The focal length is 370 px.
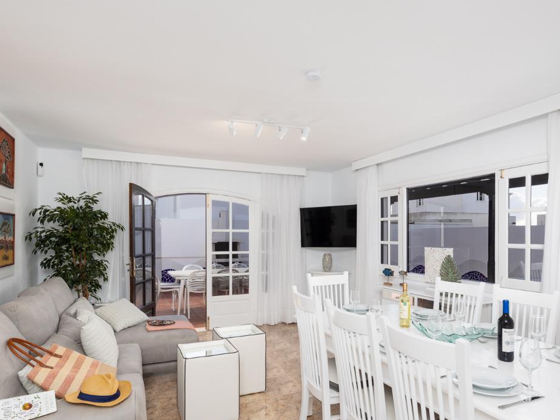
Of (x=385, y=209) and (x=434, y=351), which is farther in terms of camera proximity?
(x=385, y=209)

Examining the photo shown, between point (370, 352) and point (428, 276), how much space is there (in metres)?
2.83

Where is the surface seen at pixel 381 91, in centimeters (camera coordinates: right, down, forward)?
(81, -92, 300)

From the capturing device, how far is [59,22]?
2185 mm

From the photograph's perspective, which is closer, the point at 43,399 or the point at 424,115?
the point at 43,399

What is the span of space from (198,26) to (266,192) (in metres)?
3.92

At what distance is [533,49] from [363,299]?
12.3ft

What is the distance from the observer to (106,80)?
9.54 ft

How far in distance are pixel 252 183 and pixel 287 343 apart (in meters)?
2.56

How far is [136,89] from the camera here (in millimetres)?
3074

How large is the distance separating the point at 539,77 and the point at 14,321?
3926mm

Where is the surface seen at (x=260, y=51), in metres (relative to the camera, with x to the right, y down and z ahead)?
(-0.11, -0.96, 2.42)

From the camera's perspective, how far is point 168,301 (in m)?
8.34

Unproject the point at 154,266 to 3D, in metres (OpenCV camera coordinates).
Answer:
(-1.73, 0.82, 5.27)

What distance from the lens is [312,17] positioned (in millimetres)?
2061

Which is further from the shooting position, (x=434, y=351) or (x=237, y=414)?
(x=237, y=414)

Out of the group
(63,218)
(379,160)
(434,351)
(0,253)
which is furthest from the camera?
(379,160)

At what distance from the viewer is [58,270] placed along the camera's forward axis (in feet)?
13.7

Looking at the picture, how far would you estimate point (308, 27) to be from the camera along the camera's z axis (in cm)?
215

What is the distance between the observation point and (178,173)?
559 centimetres

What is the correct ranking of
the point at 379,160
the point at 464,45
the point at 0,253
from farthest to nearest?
1. the point at 379,160
2. the point at 0,253
3. the point at 464,45

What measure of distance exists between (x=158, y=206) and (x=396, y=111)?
8.41 m

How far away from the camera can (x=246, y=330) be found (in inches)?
135
